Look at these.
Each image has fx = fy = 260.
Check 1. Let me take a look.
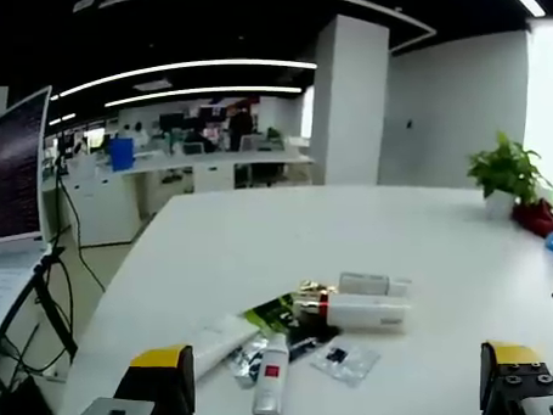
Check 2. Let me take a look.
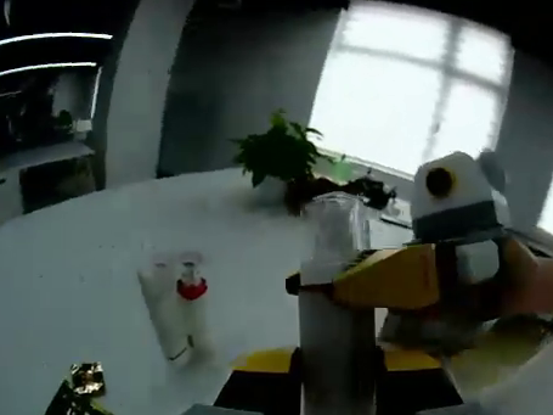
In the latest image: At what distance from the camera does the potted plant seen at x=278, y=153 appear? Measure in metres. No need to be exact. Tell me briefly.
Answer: Estimated at 1.0 m.
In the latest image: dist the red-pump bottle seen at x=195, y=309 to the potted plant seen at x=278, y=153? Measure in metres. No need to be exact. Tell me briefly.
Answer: Approximately 0.8 m.
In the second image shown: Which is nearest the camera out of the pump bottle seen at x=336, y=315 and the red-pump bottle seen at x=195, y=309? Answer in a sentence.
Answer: The pump bottle is the nearer one.
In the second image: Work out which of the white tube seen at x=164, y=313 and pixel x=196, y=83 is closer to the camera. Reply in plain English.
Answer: The white tube seen at x=164, y=313, by the look of it.
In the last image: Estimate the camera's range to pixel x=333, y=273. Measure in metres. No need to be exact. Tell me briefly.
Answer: Roughly 0.1 m.
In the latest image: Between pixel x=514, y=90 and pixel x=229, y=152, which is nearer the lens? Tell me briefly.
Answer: Pixel x=514, y=90.
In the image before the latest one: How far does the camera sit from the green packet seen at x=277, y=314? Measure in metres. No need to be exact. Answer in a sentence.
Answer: I'd say 0.4 m.
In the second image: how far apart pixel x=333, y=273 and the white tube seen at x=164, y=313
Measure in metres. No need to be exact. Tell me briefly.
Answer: Close to 0.3 m.
